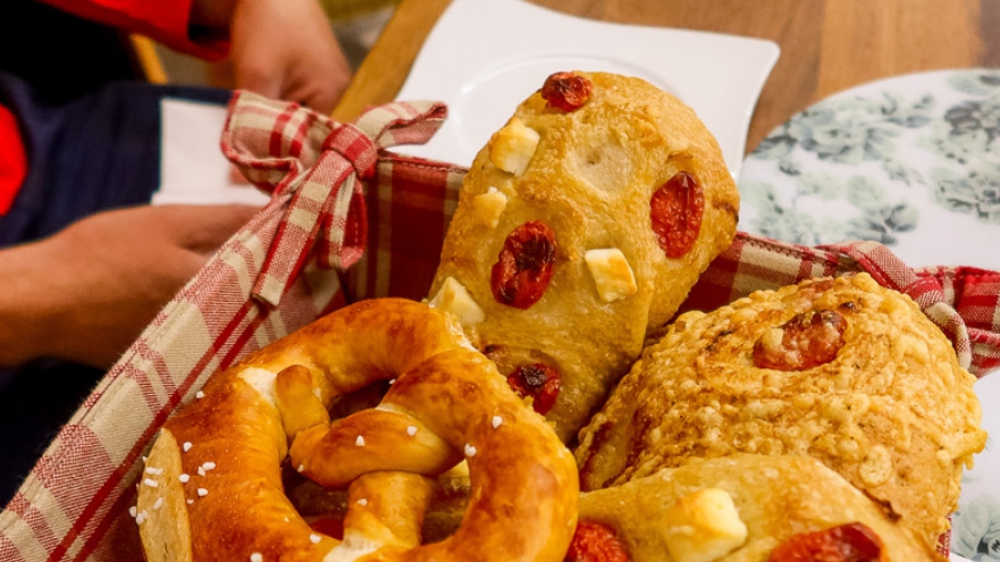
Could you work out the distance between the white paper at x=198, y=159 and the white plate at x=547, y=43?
0.193m
